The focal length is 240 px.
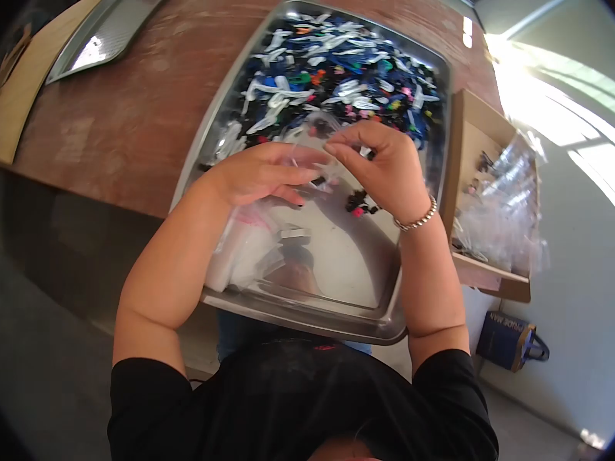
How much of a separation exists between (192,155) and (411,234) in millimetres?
298

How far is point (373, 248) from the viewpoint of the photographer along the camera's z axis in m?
0.405

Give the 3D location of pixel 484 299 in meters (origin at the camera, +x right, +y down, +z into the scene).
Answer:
(0.982, 0.389, 1.001)

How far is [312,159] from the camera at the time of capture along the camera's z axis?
0.287 metres

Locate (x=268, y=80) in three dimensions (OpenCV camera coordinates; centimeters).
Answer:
(-6.4, -23.9, 31.9)

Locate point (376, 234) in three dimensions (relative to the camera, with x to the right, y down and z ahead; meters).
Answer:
(0.118, 0.007, 0.397)

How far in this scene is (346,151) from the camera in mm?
223

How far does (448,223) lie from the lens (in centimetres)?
30.1

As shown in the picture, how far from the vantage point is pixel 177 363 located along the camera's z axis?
0.196 m

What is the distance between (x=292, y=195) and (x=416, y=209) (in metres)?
0.162

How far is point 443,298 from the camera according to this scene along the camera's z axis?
251 millimetres

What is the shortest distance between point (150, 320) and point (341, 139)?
0.964 feet

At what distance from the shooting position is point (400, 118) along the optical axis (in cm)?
34.7

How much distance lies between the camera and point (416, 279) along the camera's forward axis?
0.261m

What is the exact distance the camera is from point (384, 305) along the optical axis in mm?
365

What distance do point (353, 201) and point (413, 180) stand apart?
0.149m
